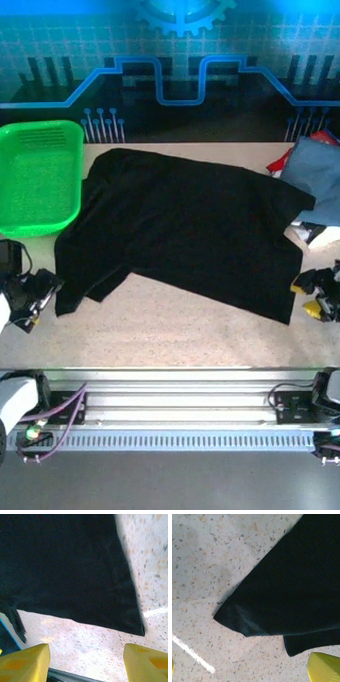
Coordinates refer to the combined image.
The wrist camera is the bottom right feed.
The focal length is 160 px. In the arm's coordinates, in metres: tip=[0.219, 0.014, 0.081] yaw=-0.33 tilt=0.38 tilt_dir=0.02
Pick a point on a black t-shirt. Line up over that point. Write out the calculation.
Black t-shirt: at (312, 580)
Where the gripper would land: (213, 611)
Error right in the image ≈ 0.113 m
Error up in the image ≈ 0.024 m
Image right, in the arm's axes = (cos(yaw), sin(yaw)) = (cos(-0.33), sin(-0.33)) = (0.946, -0.324)
Image up, in the arm's axes = (-sin(yaw), cos(yaw)) = (0.324, 0.946)
Move = error right * image right + error up * image up = 0.113 * (0.946, -0.324) + 0.024 * (0.324, 0.946) = (0.115, -0.014) m
Goal = tip + move = (0.219, 0.014) + (0.115, -0.014) = (0.334, 0.000) m
Distance to move = sqrt(0.115^2 + (-0.014)^2) = 0.116 m
Already lined up (within 0.02 m)? 0.116 >= 0.02, so no
